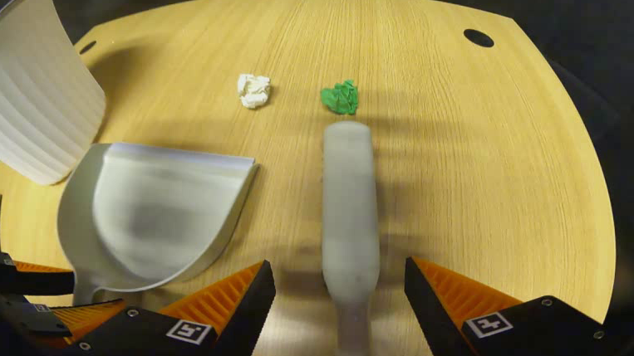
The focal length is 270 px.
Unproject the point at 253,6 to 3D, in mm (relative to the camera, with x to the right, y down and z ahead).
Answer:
(-113, -321, 348)

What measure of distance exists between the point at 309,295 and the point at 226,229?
0.08m

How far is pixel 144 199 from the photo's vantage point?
0.676ft

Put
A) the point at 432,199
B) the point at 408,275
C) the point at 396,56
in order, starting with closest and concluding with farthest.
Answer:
the point at 408,275
the point at 432,199
the point at 396,56

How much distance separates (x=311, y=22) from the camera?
0.31 meters

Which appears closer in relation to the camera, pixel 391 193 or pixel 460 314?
pixel 460 314

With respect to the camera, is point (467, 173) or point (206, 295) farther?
point (467, 173)

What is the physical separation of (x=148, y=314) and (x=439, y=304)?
12.0cm

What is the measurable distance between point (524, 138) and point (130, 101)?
469mm

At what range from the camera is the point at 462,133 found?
0.747 feet

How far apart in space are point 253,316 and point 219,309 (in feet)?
0.07

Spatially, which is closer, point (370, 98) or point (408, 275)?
point (408, 275)

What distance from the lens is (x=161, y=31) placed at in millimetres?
332

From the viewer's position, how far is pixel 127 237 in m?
0.19

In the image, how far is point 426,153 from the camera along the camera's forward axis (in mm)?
221

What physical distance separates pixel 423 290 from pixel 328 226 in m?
0.07

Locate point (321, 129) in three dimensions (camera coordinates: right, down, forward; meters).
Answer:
(0.004, -0.049, 0.237)

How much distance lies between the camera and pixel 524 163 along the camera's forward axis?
209 millimetres

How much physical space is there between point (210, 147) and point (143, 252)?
0.420 feet

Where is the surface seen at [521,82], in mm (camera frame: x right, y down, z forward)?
(275, -137, 256)

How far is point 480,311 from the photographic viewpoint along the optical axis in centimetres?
8.0

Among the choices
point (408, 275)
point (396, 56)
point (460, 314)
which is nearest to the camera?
point (460, 314)

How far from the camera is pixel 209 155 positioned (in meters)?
0.22
